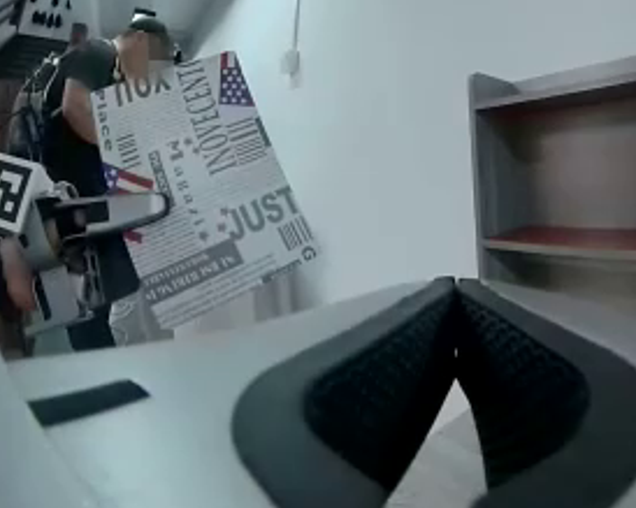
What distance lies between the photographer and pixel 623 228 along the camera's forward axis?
0.399 metres

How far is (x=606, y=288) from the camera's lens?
456 millimetres

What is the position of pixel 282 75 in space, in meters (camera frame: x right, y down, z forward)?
(-0.199, -0.758, 1.470)

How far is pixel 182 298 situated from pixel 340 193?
2.691 ft

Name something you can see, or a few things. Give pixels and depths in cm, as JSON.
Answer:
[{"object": "book", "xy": [212, 182], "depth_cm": 37.5}]

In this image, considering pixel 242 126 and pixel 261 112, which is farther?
pixel 261 112

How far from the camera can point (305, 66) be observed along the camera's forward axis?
4.151 ft

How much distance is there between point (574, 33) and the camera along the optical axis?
38.6 cm

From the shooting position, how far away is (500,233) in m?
0.526

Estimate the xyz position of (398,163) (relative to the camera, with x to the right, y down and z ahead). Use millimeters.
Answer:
(194, -221, 859)

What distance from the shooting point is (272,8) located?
5.132 feet

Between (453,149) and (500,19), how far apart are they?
29.8 centimetres

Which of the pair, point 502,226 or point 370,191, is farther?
point 370,191

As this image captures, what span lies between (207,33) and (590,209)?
12.027 feet

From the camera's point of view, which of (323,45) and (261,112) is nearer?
(323,45)

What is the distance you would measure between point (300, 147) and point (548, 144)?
3.303 feet

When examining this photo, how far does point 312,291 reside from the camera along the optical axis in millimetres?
1404

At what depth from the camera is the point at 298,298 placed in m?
1.530
